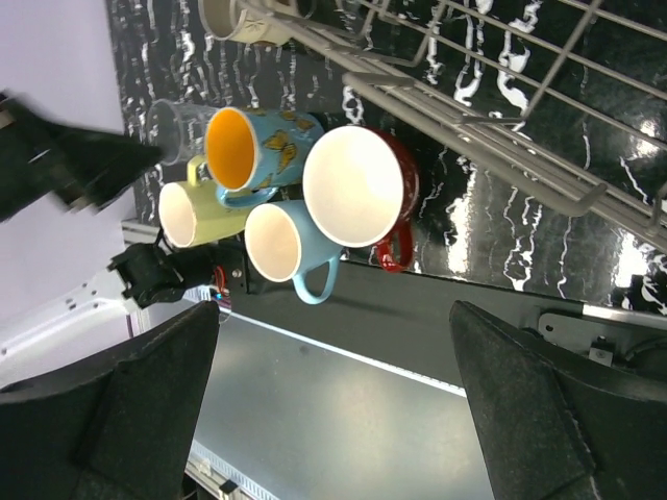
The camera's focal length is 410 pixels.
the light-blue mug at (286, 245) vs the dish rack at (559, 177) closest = The dish rack.
